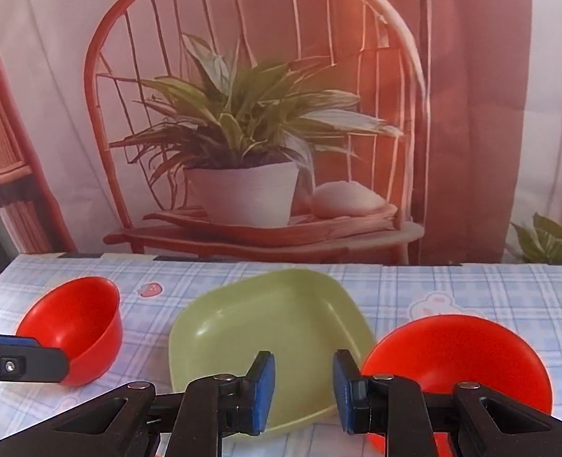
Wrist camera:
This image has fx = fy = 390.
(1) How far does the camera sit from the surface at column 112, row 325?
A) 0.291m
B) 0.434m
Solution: A)
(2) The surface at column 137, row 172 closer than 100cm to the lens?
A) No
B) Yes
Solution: B)
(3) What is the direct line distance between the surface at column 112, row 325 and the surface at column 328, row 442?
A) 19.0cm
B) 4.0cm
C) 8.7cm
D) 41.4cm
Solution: A)
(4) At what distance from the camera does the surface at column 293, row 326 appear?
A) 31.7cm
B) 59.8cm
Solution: A)
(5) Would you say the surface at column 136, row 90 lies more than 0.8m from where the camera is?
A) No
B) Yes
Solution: A)
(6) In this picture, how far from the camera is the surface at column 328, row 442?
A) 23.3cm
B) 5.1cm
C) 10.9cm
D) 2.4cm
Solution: A)
